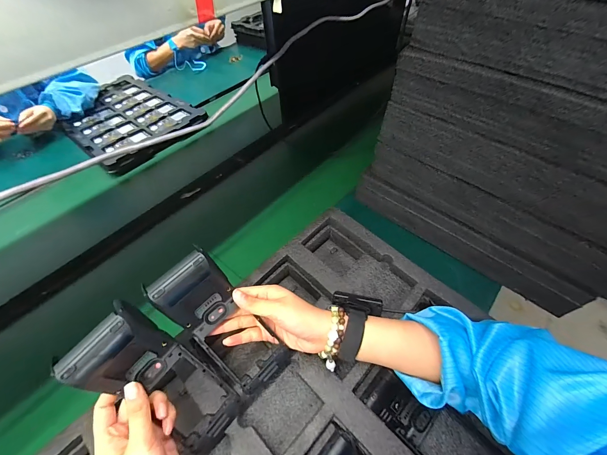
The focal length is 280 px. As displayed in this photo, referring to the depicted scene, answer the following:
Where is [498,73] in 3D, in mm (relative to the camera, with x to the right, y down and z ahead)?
(260, -205, 373)

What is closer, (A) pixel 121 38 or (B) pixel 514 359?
(A) pixel 121 38

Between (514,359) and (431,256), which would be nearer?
(514,359)

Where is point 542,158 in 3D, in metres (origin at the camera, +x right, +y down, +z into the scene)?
(0.327, -0.095, 0.383)

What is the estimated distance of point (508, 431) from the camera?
0.915 feet

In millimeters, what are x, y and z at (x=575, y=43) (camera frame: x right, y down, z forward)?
(312, -211, 321)

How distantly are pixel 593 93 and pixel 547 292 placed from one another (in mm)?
307

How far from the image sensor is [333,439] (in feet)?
1.275

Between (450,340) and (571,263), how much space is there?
0.882 ft

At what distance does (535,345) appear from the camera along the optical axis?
11.24 inches

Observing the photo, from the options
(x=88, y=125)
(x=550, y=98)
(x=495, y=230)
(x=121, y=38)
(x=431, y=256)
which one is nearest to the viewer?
(x=121, y=38)

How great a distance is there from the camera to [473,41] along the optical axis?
37.7 cm

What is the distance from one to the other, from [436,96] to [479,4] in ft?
0.367

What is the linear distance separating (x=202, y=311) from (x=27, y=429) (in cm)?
44.4

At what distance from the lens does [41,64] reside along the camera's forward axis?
170 mm

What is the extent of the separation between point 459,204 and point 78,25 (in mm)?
532

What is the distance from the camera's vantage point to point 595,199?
0.366 m

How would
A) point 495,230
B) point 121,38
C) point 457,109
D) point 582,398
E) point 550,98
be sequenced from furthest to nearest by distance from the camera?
point 495,230 → point 457,109 → point 550,98 → point 582,398 → point 121,38

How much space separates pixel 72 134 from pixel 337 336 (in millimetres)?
991

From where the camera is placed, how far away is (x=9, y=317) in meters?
0.541

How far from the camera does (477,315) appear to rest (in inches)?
16.26

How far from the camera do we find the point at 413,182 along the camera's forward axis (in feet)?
1.760
